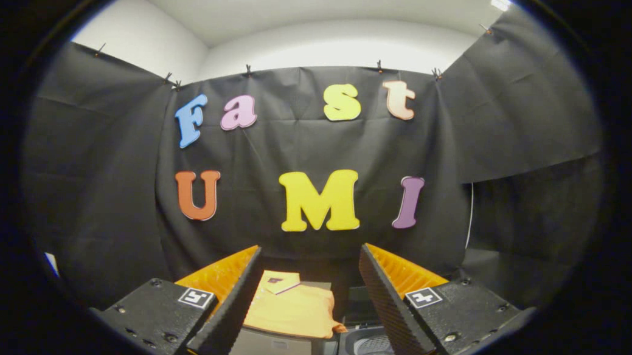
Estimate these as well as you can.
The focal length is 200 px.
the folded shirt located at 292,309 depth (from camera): 36.8 cm
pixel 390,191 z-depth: 80.3 cm
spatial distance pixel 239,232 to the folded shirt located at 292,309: 61.1 cm
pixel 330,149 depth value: 83.4 cm
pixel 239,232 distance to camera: 88.7 cm
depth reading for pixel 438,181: 75.4 cm
